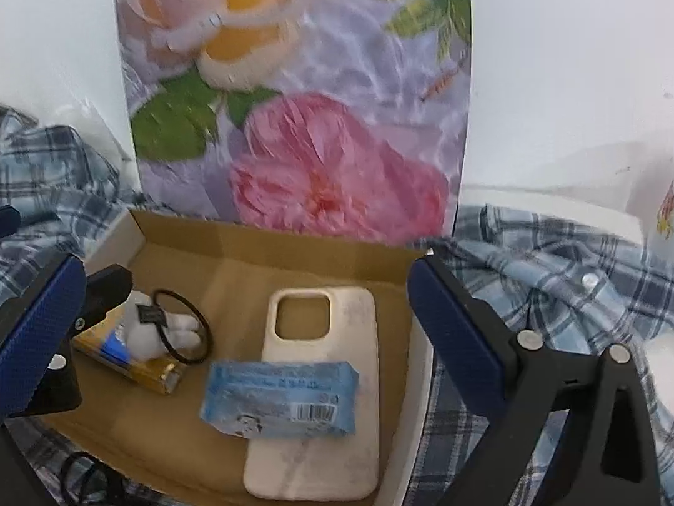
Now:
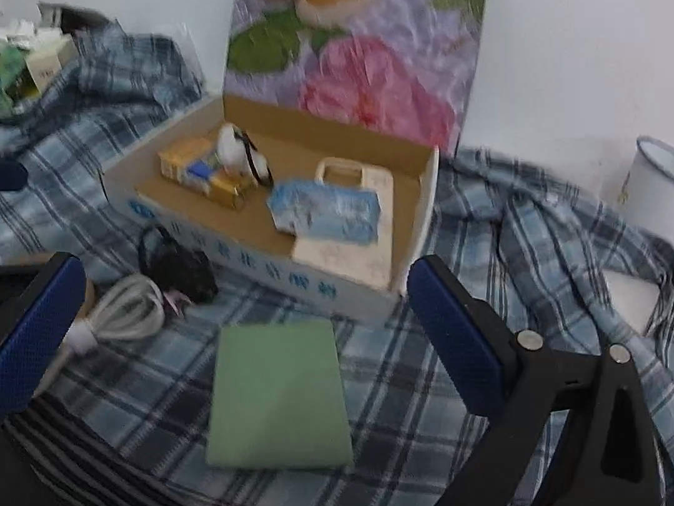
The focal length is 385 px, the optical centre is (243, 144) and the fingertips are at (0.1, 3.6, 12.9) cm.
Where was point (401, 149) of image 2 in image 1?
[379, 257]
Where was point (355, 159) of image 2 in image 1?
[318, 276]
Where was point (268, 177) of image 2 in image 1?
[203, 345]
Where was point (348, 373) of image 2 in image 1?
out of view
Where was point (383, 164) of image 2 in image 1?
[357, 278]
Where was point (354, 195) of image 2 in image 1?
[314, 381]
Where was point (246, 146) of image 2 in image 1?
[158, 329]
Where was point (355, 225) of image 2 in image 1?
[320, 429]
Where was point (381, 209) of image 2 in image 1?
[360, 378]
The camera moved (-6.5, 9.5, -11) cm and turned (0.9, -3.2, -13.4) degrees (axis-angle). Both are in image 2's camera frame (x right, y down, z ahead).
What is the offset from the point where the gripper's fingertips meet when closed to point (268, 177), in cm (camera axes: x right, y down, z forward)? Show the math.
In image 1: (203, 345)
Lens distortion: too large to triangulate
Depth by eye ≈ 33.2 cm
Right of the camera = (x − centre x) × depth / focal length = (268 − 243) × 33.2 / 385 = 2.2 cm
Down from the camera = (y − centre y) × depth / focal length = (177 − 144) × 33.2 / 385 = 2.8 cm
From the fingertips = (right, down, depth) − fingertips = (2.2, 2.8, 33.2) − (0.1, 3.6, 12.9) = (2.1, -0.8, 20.3) cm
Between the fingers? no
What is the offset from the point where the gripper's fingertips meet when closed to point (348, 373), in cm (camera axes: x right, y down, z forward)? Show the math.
In image 1: out of view, so can't triangulate
Depth by eye ≈ 18.7 cm
Right of the camera ≈ 6.1 cm
Down from the camera ≈ 13.2 cm
From the fingertips = (right, down, depth) − fingertips = (6.1, 13.2, 18.7) − (0.1, 3.6, 12.9) = (6.0, 9.6, 5.8) cm
Between the fingers? no
